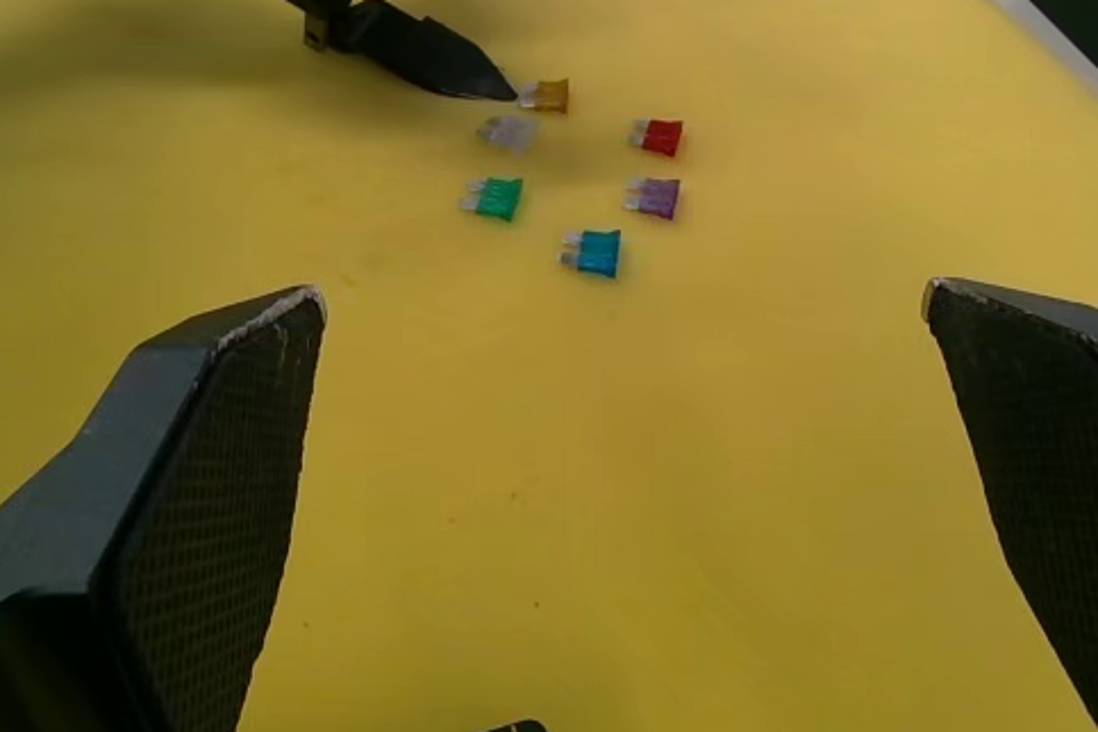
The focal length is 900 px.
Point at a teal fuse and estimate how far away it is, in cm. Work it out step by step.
Location: (589, 251)
Edges: (565, 247), (619, 256)
Size in the image = √((619 − 565)² + (256 − 247)²) = 55 px
Physical size ≈ 1.8 cm
Depth = focal length × physical size ÷ size in the image = 900 × 1.8 ÷ 55 = 29.5 cm
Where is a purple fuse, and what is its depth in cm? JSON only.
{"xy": [655, 198], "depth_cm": 32.4}
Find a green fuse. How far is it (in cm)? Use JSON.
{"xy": [494, 198], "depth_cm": 31.0}
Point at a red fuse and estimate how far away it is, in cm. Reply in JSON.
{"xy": [662, 137], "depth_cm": 35.1}
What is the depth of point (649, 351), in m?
0.269
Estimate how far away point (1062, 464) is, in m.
0.078
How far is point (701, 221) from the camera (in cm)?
32.0
